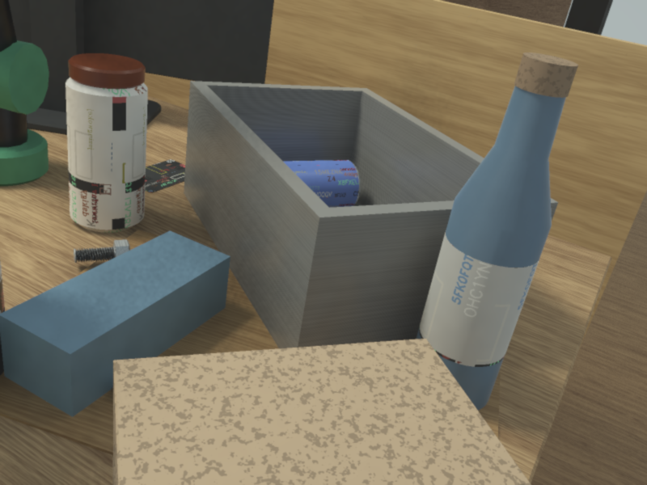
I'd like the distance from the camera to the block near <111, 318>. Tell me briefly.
Somewhere near 0.381 metres.
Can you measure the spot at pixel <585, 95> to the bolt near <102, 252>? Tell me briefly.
Looks like 0.635 metres.
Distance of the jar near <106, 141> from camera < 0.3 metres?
No
